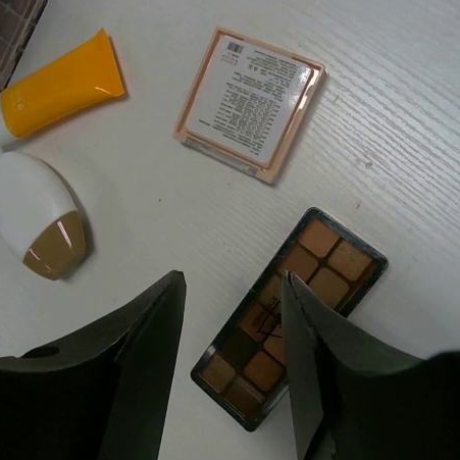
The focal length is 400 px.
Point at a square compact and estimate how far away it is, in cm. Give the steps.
Location: (254, 88)
Endpoints: (221, 160), (273, 46)
Size in pixels = sqrt((273 - 221)^2 + (160 - 46)^2) = 125 px
Real size ≈ 7.0 cm
Depth = focal length * real size / size in pixels = 400 * 7.0 / 125 = 22.4 cm
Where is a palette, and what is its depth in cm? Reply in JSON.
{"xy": [241, 368], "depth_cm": 23.9}
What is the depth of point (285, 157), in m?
0.23
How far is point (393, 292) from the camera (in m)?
0.21
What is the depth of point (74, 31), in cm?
27.6
